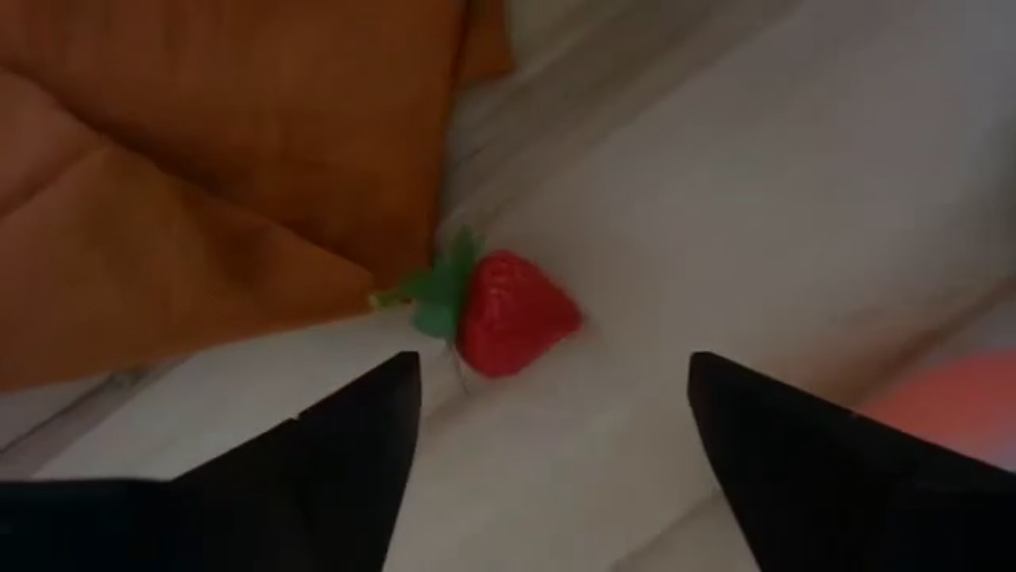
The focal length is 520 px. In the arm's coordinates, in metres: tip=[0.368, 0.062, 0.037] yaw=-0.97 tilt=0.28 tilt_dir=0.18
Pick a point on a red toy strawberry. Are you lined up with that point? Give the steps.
Red toy strawberry: pixel (511, 312)
Where the gripper would land: (541, 355)
Offset right in the image ≈ -0.008 m
Offset up in the image ≈ 0.011 m
Image right, in the arm's axes = (cos(yaw), sin(yaw)) = (cos(-0.97), sin(-0.97)) = (0.565, -0.825)
Image up, in the arm's axes = (-sin(yaw), cos(yaw)) = (0.825, 0.565)
Move = offset right · image right + offset up · image up = -0.008 · (0.565, -0.825) + 0.011 · (0.825, 0.565) = (0.005, 0.013) m
Goal = tip + move = (0.368, 0.062) + (0.005, 0.013) = (0.373, 0.075) m
Distance to move = √(0.005² + 0.013²) = 0.014 m
Lined up (within 0.02 m)? 0.014 < 0.02, so yes
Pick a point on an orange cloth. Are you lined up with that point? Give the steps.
Orange cloth: pixel (208, 159)
Where the gripper would land: (541, 355)
Offset right in the image ≈ -0.084 m
Offset up in the image ≈ 0.050 m
Image right, in the arm's axes = (cos(yaw), sin(yaw)) = (cos(-0.97), sin(-0.97)) = (0.565, -0.825)
Image up, in the arm's axes = (-sin(yaw), cos(yaw)) = (0.825, 0.565)
Move = offset right · image right + offset up · image up = -0.084 · (0.565, -0.825) + 0.050 · (0.825, 0.565) = (-0.006, 0.098) m
Goal = tip + move = (0.368, 0.062) + (-0.006, 0.098) = (0.362, 0.160) m
Distance to move = √((-0.006)² + 0.098²) = 0.098 m
Lined up (within 0.02 m)? 0.098 ≥ 0.02, so no
